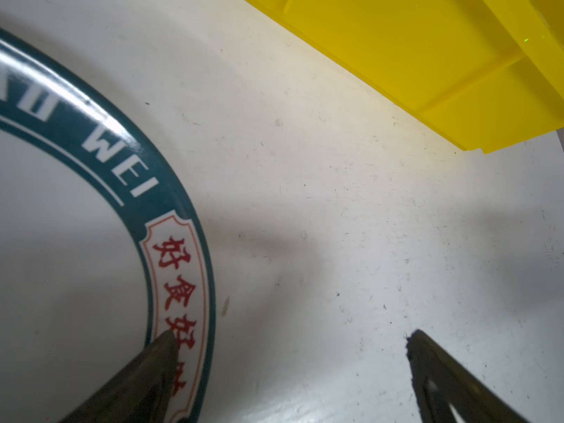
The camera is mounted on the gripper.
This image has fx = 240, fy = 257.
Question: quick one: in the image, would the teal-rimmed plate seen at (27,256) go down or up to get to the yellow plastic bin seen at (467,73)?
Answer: up

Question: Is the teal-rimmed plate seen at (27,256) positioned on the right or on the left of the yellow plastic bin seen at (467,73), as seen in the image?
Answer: left

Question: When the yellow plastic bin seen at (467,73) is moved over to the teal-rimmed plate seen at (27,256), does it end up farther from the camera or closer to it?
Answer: closer

